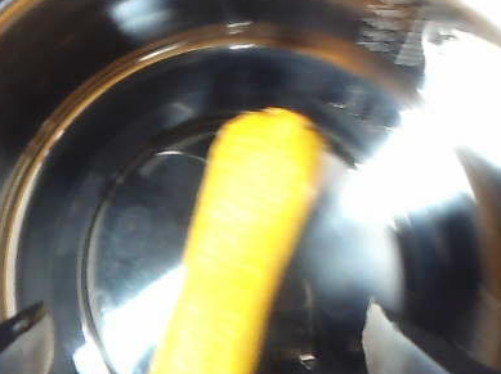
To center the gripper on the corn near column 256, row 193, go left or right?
Right.
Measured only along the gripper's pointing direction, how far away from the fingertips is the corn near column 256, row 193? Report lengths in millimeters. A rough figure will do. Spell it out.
Sixty-nine millimetres.
